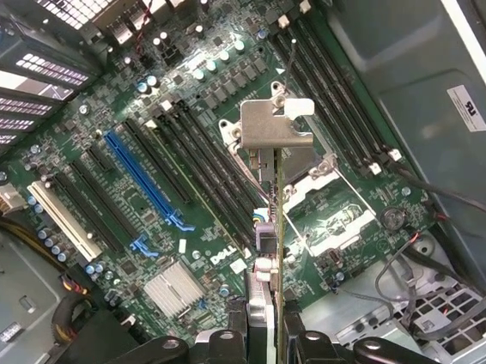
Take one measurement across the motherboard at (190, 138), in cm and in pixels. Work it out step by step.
True size ≈ 29.1 cm
Edges: (124, 43), (307, 305)
Size in pixels = √((307 - 124)² + (305 - 43)²) = 320 px
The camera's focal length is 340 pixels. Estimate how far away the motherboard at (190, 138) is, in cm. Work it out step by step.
Distance = focal length · true size / size in pixels = 340 · 29.1 / 320 = 30.9 cm
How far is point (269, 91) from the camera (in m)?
0.294
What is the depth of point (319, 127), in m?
0.301
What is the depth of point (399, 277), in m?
0.349
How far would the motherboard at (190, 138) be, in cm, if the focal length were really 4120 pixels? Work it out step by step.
Distance = focal length · true size / size in pixels = 4120 · 29.1 / 320 = 374.7 cm
